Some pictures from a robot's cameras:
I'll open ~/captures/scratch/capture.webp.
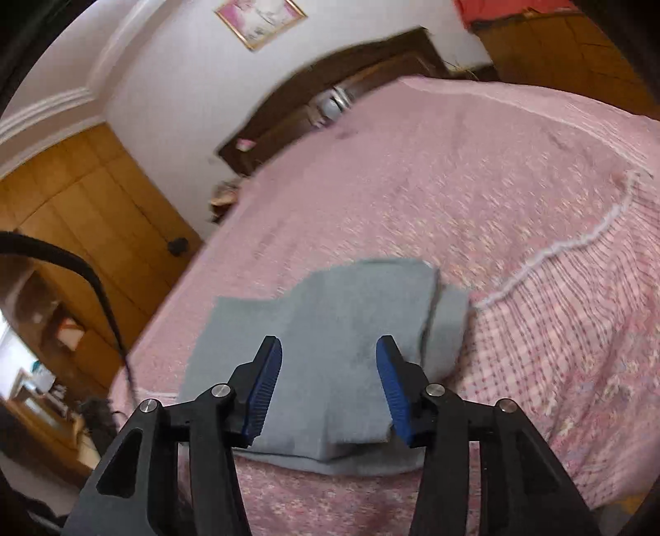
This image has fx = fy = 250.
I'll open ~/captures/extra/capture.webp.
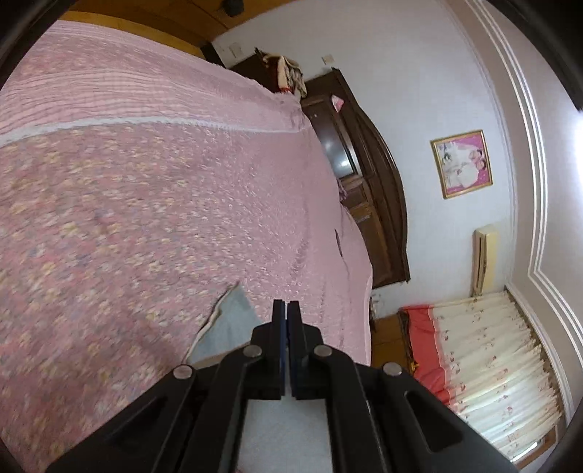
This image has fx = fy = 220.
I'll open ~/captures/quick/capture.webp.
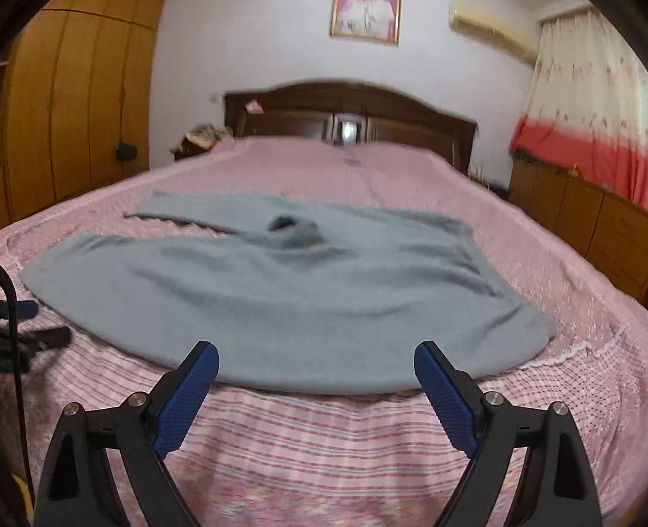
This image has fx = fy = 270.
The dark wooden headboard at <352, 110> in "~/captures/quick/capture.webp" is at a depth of 1.84 m.
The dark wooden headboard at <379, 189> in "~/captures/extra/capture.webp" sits 1.72 m from the camera.
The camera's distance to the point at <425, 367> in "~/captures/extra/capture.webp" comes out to 1.77 m.
